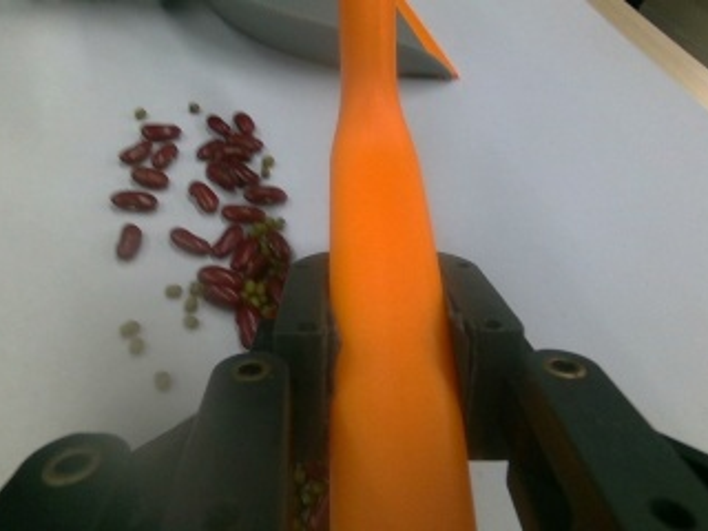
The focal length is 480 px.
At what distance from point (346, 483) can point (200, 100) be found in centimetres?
20.3

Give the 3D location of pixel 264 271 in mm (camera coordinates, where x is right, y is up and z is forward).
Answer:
(-32, -2, 172)

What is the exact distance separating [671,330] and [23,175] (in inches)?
10.32

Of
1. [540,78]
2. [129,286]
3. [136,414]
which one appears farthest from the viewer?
[540,78]

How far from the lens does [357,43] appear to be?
0.094m

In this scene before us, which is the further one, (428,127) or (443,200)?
(428,127)

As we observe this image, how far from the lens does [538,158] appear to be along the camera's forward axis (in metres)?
0.250

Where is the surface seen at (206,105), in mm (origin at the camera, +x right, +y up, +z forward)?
(-70, 76, 224)

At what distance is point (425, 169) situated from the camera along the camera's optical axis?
0.745ft

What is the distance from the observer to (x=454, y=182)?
225 millimetres

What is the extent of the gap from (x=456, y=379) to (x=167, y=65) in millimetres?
225

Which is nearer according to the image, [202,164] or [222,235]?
[222,235]

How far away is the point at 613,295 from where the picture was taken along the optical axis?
0.663 feet

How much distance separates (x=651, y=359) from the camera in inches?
7.30

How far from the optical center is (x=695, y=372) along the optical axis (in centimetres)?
18.6

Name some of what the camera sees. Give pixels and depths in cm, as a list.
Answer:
- small brush (379, 200): 8.8 cm

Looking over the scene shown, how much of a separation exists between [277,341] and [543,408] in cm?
3.9

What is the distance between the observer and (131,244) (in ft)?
0.548
